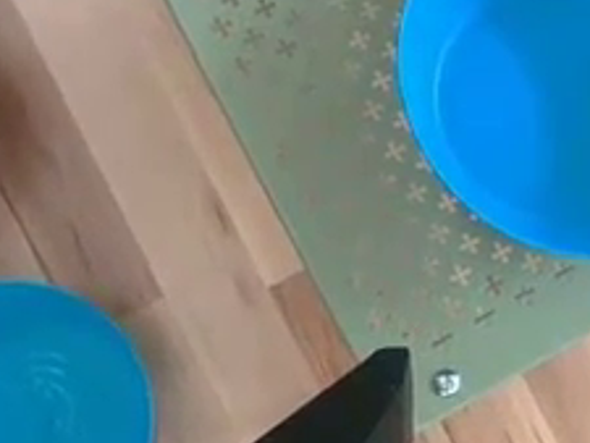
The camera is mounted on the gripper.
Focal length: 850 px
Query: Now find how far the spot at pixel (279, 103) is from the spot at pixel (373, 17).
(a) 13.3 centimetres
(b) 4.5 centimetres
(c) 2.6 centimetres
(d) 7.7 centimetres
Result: (b) 4.5 centimetres
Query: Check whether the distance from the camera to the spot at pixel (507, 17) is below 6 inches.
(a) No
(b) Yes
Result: (a) No
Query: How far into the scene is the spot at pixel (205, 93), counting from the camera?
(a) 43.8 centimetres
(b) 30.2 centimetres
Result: (a) 43.8 centimetres
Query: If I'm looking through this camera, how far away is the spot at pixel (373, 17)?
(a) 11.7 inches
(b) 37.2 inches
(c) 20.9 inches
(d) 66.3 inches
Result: (a) 11.7 inches
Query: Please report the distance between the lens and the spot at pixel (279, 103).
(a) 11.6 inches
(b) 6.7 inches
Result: (a) 11.6 inches
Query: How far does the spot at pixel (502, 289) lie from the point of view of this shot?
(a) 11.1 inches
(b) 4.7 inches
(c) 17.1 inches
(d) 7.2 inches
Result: (a) 11.1 inches
